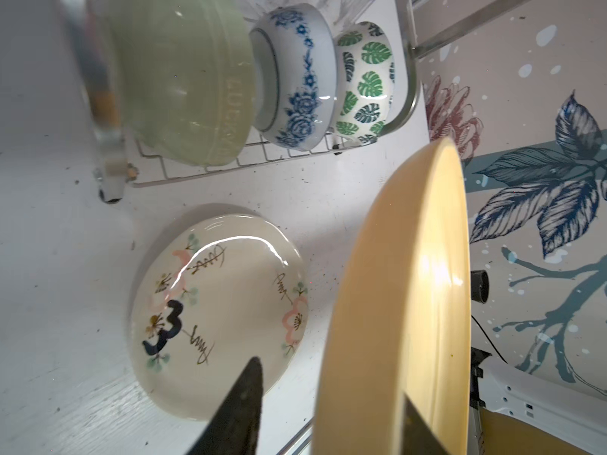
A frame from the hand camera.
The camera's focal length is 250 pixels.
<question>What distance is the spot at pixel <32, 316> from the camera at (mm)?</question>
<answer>205mm</answer>
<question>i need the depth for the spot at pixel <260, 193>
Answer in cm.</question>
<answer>33.3cm</answer>
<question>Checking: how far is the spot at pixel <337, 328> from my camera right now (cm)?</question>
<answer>7.7cm</answer>
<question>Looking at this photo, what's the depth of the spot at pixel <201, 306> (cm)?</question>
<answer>27.6cm</answer>
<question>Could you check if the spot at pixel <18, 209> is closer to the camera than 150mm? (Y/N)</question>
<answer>N</answer>
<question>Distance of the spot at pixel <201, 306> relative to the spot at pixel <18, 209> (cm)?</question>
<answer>15.9cm</answer>
